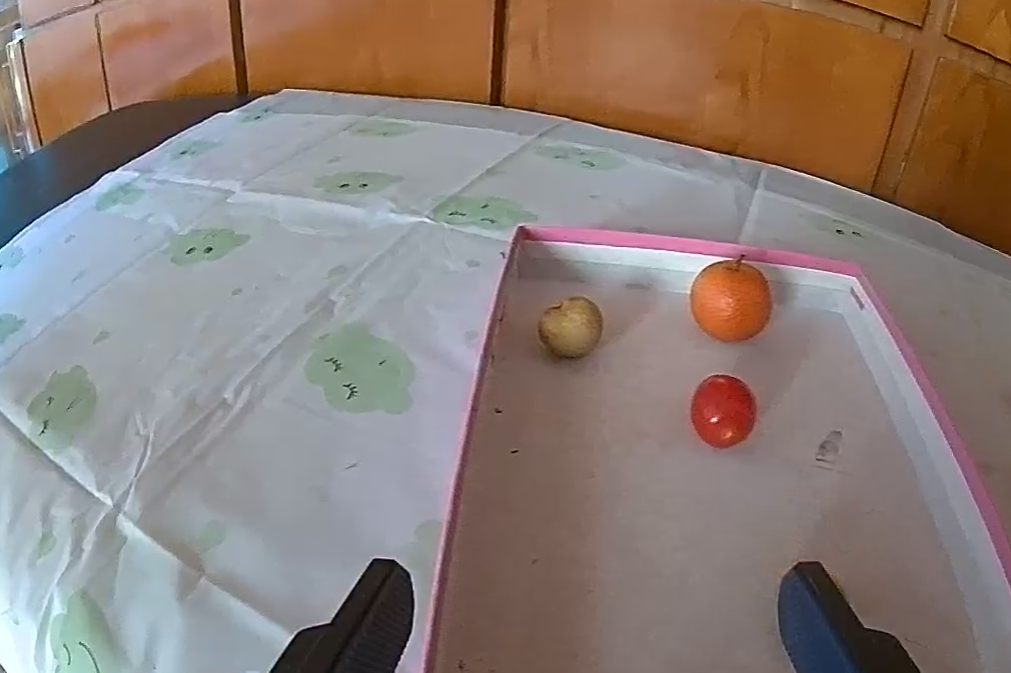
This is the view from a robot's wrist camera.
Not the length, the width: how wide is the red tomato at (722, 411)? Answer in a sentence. I'd say 1.0 inches.
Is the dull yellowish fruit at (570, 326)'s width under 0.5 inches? No
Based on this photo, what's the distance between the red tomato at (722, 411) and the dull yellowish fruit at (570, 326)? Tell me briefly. Roughly 2.9 inches.
